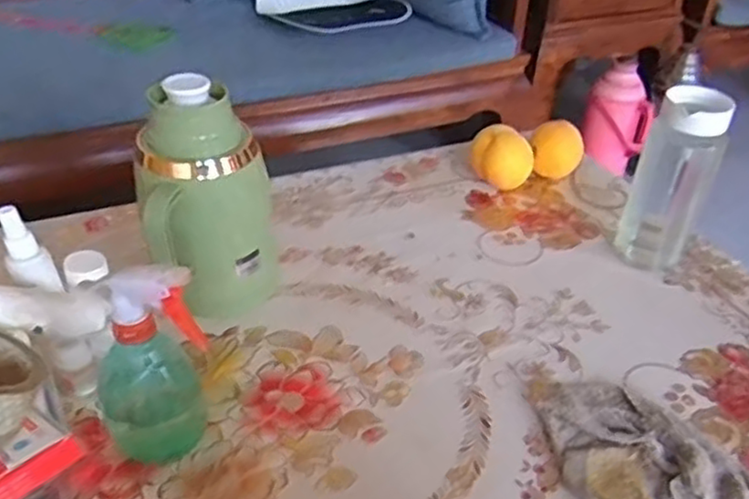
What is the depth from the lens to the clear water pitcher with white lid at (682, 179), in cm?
82.3
